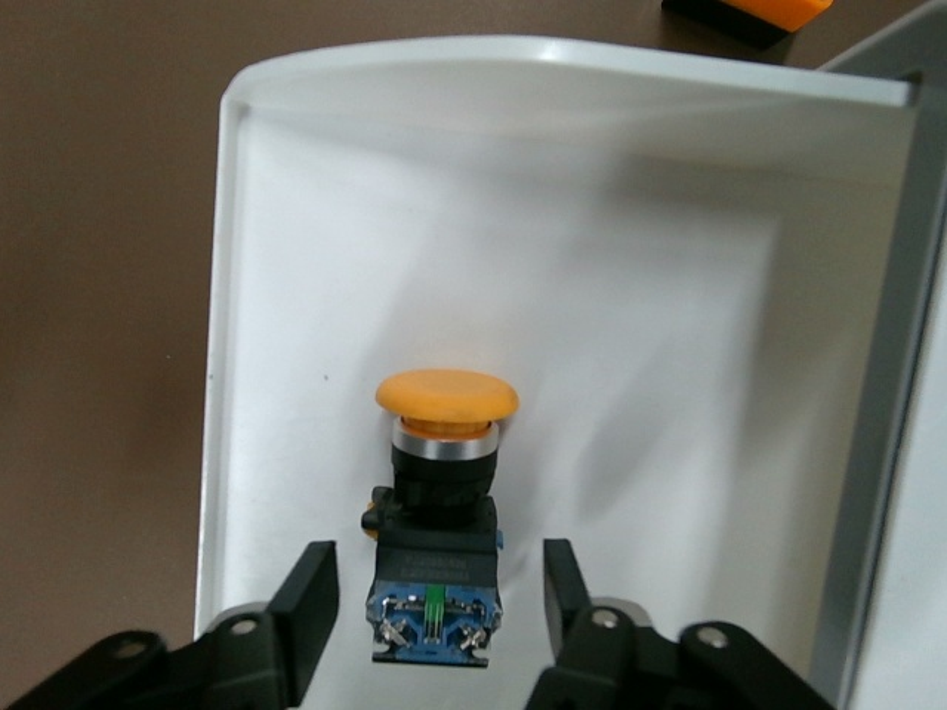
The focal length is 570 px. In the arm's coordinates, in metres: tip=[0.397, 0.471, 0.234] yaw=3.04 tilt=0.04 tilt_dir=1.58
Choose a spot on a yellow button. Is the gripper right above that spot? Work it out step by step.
Yellow button: pixel (441, 511)
Where the gripper would land: (439, 565)
Error right in the image ≈ 0.000 m
Error up in the image ≈ 0.017 m
Image right, in the arm's axes = (cos(yaw), sin(yaw)) = (cos(3.04), sin(3.04)) = (-0.995, 0.101)
Image up, in the arm's axes = (-sin(yaw), cos(yaw)) = (-0.101, -0.995)
Move = error right · image right + error up · image up = 0.000 · (-0.995, 0.101) + 0.017 · (-0.101, -0.995) = (-0.002, -0.017) m
Goal = tip + move = (0.397, 0.471) + (-0.002, -0.017) = (0.395, 0.454) m
Length of the move = √((-0.002)² + (-0.017)²) = 0.017 m
Lined up (within 0.02 m)? 0.017 < 0.02, so yes
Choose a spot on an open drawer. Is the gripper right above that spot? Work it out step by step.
Open drawer: pixel (622, 266)
Where the gripper would land: (439, 565)
Error right in the image ≈ 0.056 m
Error up in the image ≈ 0.084 m
Image right, in the arm's axes = (cos(yaw), sin(yaw)) = (cos(3.04), sin(3.04)) = (-0.995, 0.101)
Image up, in the arm's axes = (-sin(yaw), cos(yaw)) = (-0.101, -0.995)
Move = error right · image right + error up · image up = 0.056 · (-0.995, 0.101) + 0.084 · (-0.101, -0.995) = (-0.064, -0.078) m
Goal = tip + move = (0.397, 0.471) + (-0.064, -0.078) = (0.333, 0.393) m
Length of the move = √((-0.064)² + (-0.078)²) = 0.101 m
Lined up (within 0.02 m)? 0.101 ≥ 0.02, so no
